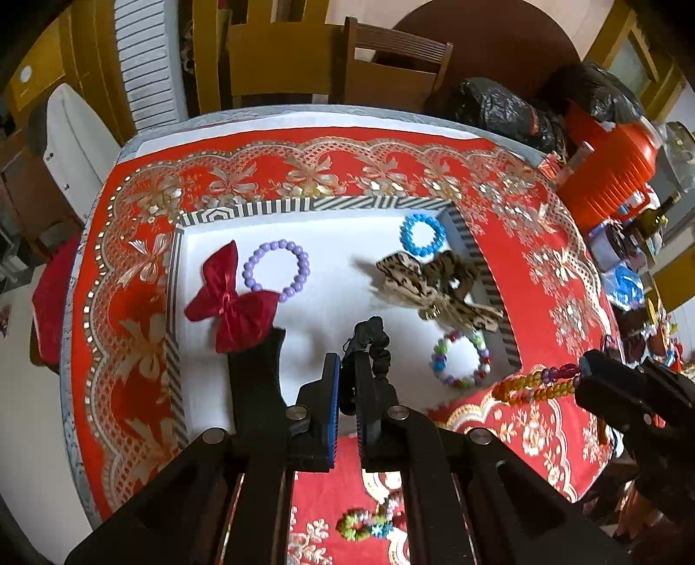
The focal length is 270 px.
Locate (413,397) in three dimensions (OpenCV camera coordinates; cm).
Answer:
(6.2, 10.0, 23.4)

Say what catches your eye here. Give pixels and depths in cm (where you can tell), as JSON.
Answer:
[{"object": "beaded string", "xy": [536, 383]}, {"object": "black scrunchie", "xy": [375, 343], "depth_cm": 13.0}, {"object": "tray", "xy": [304, 204], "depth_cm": 27.1}]

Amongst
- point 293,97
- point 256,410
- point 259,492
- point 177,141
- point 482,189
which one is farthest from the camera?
point 293,97

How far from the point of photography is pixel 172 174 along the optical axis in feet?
0.971

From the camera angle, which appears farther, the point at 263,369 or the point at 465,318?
the point at 465,318

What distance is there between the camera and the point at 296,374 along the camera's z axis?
224 millimetres

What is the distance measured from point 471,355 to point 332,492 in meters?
0.198

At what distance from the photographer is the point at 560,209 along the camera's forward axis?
0.392 m

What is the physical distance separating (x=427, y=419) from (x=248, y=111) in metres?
0.533

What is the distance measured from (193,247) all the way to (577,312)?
0.583 meters

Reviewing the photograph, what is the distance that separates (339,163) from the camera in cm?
35.5

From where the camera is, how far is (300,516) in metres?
0.169

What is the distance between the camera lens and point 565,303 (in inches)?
13.35

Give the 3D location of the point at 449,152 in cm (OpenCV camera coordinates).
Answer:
(19.5, -26.8, 43.8)

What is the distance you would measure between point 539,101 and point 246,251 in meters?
1.302

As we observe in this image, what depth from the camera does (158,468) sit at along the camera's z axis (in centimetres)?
15.6

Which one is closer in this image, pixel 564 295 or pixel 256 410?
pixel 256 410

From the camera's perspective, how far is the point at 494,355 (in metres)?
0.262
